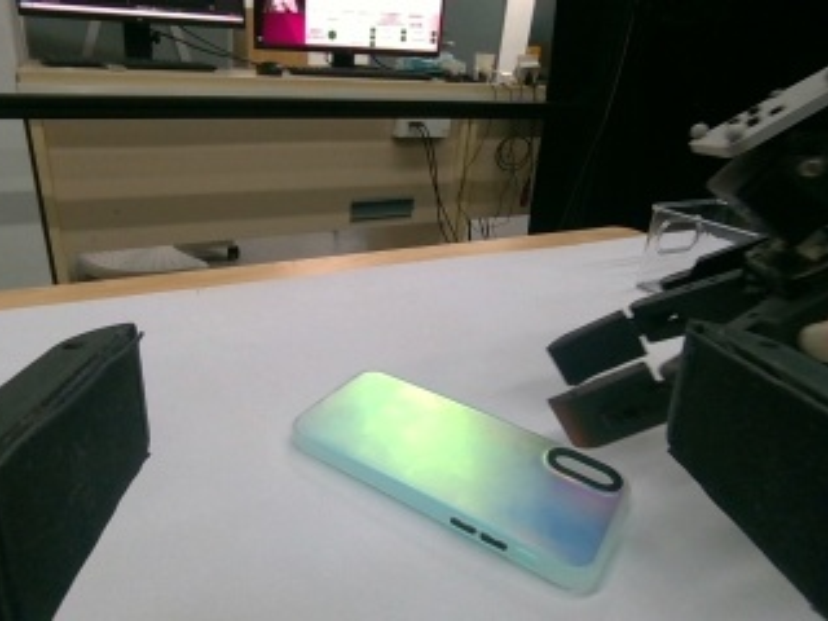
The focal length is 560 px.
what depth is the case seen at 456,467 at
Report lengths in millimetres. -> 254 mm.
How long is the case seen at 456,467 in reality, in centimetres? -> 15 cm.
